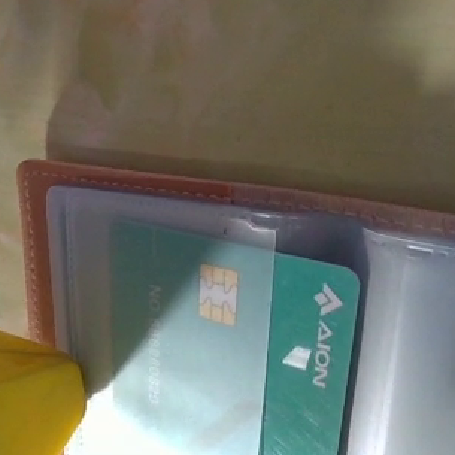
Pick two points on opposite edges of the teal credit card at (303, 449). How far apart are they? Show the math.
Physical span ≈ 1.5 cm
Edge pixels: (262, 445), (337, 454)
Span in pixels = √((337 - 262)² + (454 - 445)²) = 76 px
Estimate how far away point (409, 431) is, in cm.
10.1
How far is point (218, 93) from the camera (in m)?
0.111
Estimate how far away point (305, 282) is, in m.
0.103
